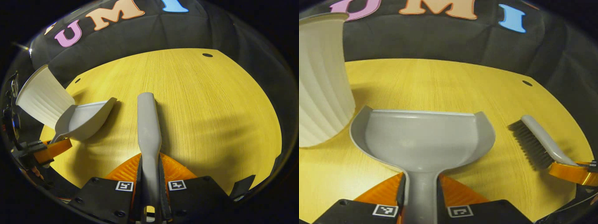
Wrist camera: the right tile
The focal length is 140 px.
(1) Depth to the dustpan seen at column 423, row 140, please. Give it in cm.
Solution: around 19.3 cm
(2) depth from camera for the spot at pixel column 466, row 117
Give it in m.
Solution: around 0.240 m
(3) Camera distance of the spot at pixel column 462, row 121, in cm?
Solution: around 23.2 cm
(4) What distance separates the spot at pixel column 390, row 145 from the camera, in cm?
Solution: around 17.6 cm
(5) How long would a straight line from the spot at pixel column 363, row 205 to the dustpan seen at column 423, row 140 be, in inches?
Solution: around 5.5 in
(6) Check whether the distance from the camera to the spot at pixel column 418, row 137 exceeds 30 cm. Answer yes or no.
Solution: no
